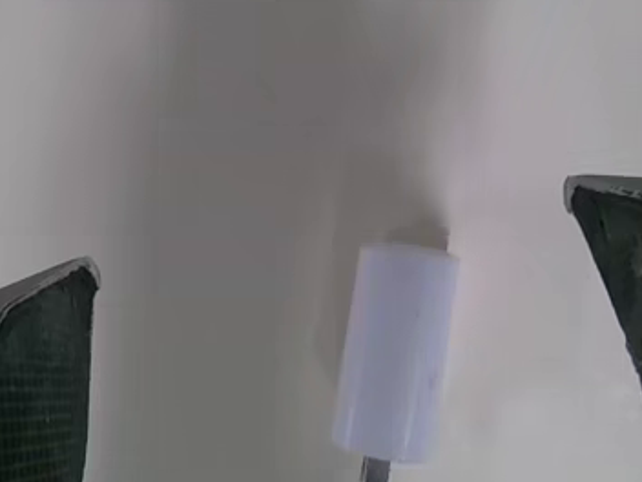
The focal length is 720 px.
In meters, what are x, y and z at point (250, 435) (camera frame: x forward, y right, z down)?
(0.193, -0.019, 0.051)

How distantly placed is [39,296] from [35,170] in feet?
0.433

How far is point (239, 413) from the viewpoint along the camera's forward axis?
0.635ft

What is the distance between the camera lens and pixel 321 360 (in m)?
0.191

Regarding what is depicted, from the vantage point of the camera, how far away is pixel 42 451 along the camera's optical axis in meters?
0.079

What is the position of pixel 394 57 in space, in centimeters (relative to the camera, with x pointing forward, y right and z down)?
(19.4, 2.0, -4.9)

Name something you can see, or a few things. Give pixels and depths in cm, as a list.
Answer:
- charger [402,355]: 18.8 cm

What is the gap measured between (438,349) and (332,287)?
0.031 m

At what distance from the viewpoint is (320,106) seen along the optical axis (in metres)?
0.196

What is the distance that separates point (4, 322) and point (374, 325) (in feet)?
0.410

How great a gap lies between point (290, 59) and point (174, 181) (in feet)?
0.154

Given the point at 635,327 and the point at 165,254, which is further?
the point at 165,254

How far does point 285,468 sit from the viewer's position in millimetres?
192

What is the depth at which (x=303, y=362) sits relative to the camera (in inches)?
7.55

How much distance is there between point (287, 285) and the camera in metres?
0.194

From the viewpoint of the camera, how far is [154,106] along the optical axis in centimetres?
20.1
